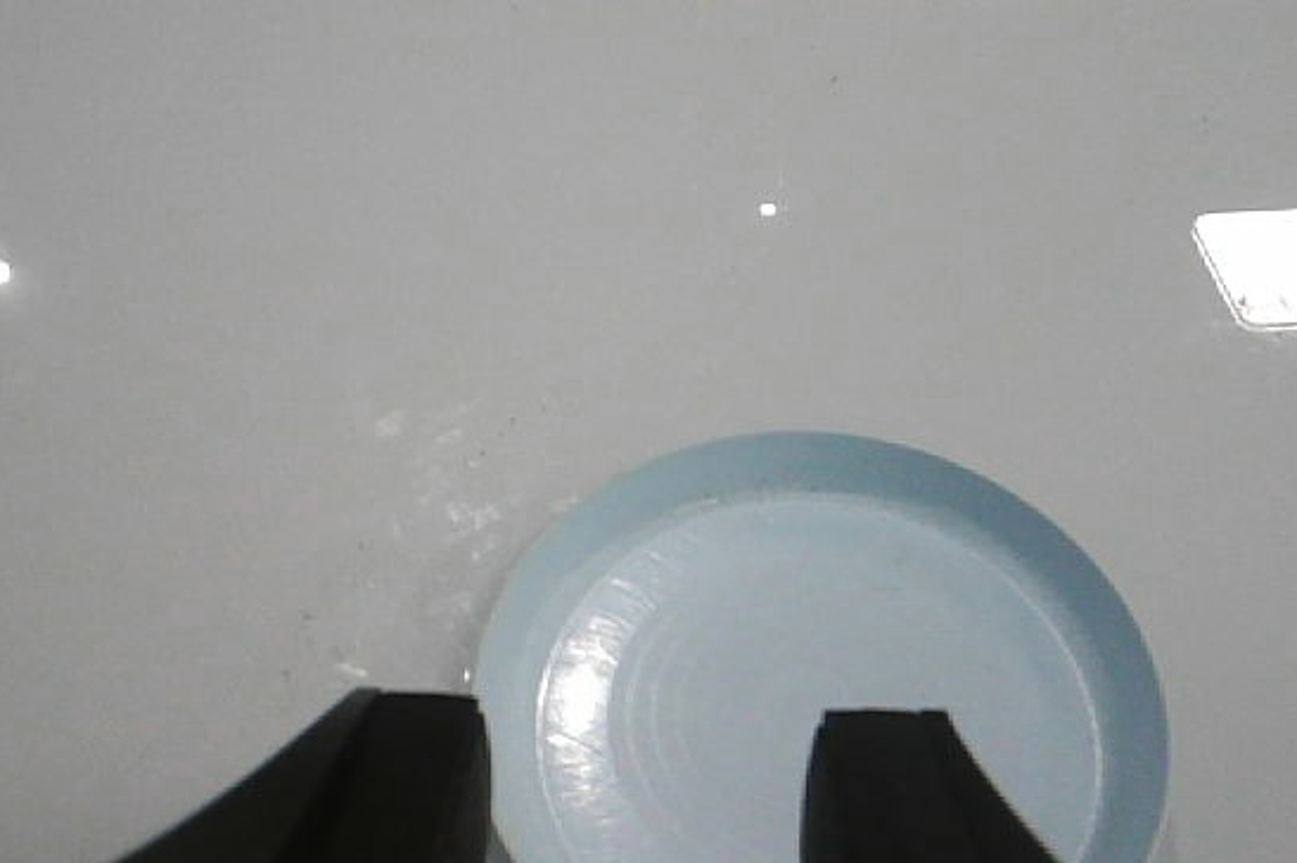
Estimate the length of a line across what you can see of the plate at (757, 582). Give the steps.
Physical size: about 18.8 cm
Edge pixels: (510, 853), (1108, 581)
Apparent size = sqrt((1108 - 510)^2 + (853 - 581)^2) = 657 px
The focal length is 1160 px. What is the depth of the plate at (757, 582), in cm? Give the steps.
Depth = focal length * physical size / apparent size = 1160 * 18.8 / 657 = 33.2 cm
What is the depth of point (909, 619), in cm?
35.1
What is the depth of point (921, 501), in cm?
37.6
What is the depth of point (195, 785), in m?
0.320
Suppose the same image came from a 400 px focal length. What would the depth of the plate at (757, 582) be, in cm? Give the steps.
Depth = focal length * physical size / apparent size = 400 * 18.8 / 657 = 11.4 cm
